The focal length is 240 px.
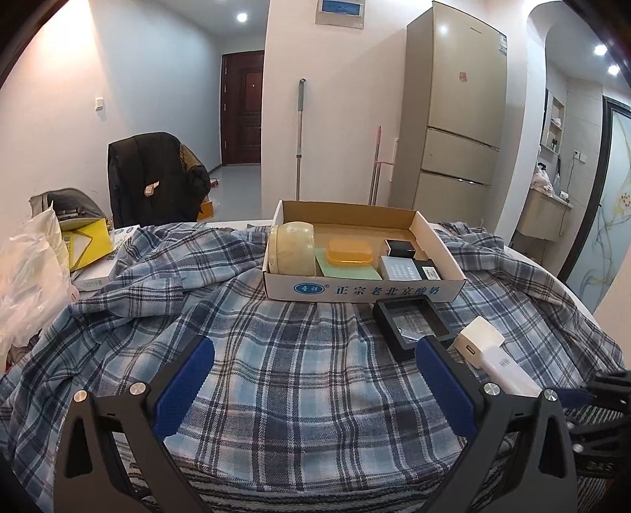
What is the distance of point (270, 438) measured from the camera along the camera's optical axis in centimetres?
13.6

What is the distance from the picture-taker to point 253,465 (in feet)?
0.398

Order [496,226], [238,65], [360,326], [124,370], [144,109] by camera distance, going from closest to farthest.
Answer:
[124,370], [360,326], [496,226], [144,109], [238,65]

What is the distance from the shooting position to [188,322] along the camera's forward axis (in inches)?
8.17

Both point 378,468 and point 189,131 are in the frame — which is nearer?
point 378,468

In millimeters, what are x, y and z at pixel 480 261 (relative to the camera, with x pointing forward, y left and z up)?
(320, -261, 7)

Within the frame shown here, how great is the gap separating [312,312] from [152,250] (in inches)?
10.53

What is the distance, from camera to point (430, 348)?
0.094 meters

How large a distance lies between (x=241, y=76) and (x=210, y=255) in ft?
14.173

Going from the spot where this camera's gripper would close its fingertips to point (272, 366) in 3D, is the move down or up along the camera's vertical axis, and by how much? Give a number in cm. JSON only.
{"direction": "down", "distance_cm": 5.2}

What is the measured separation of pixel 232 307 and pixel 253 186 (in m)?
2.932

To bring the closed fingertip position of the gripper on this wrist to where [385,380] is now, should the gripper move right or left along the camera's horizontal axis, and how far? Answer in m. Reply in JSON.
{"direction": "right", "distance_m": 0.061}

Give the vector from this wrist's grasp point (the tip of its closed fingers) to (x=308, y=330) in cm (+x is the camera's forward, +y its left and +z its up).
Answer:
(10.3, 0.7, -2.8)

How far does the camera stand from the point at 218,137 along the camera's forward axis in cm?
355.3

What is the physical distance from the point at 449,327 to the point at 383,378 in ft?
0.296

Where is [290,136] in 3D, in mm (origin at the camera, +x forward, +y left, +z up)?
(1453, 167, 867)

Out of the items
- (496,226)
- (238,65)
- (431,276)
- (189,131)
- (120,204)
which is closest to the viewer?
(431,276)

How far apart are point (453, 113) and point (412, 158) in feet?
1.261

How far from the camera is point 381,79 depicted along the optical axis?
3.964 feet

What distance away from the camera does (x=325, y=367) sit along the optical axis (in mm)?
199

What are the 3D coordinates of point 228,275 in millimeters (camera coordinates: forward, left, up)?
(284, 106, -11)

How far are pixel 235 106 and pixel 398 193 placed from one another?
346.8 centimetres

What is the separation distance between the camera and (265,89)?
125.2cm

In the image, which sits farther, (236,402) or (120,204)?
(120,204)

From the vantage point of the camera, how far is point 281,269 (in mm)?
240

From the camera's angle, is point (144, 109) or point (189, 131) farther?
point (189, 131)

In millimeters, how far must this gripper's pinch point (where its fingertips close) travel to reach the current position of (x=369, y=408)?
95
